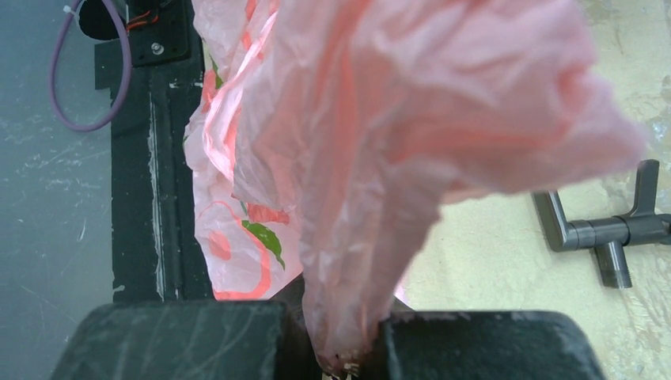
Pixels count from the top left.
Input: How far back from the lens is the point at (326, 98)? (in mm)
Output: 69 millimeters
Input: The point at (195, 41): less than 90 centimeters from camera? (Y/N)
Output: Y
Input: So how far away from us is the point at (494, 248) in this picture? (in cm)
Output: 32.9 centimeters
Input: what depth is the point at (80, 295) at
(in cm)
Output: 33.5 centimeters
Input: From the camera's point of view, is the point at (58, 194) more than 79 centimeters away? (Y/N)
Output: N
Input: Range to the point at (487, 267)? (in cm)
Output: 32.5 centimeters
